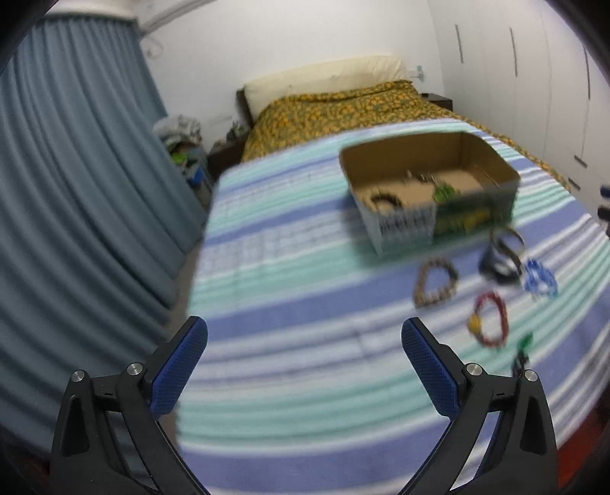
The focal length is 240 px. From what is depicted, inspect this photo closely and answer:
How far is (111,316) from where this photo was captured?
2.783ft

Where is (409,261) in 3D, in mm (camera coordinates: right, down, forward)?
(151, 14, 310)

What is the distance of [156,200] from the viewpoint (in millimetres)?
1392

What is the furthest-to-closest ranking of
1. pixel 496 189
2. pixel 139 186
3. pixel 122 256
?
pixel 139 186, pixel 122 256, pixel 496 189

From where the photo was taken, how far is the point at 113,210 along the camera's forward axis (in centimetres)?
102.6

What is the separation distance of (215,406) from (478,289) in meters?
0.369

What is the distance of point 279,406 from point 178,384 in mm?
191

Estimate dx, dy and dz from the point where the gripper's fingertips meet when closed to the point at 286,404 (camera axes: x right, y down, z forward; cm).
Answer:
(-1.8, 13.4, 8.9)

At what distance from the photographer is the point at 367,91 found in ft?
5.828

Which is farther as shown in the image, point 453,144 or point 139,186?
point 139,186

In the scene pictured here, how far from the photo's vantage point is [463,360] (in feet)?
0.642

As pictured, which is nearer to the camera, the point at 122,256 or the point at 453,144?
the point at 453,144

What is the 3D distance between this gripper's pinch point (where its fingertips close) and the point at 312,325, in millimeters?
164

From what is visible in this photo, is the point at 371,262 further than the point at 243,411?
Yes

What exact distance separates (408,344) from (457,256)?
0.263 meters

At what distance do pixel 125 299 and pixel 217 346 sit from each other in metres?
1.052

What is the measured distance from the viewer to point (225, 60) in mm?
1626

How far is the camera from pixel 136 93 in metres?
1.303

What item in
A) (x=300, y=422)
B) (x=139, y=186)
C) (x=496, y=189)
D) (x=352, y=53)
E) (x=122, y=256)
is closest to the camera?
(x=300, y=422)

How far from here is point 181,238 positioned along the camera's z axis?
157.2cm

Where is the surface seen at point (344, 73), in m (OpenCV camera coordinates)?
(0.385, -1.685, 1.722)

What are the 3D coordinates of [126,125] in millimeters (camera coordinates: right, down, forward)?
(-1286, -915, 1148)

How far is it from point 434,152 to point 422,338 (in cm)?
46.1

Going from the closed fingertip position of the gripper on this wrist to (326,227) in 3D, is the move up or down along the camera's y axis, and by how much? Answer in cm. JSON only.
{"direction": "up", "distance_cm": 7.7}

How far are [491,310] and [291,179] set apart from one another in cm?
49.8

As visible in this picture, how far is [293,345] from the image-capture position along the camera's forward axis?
0.270 m

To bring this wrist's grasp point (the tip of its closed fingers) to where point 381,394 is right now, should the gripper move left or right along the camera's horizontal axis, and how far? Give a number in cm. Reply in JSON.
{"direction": "right", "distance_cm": 8.1}
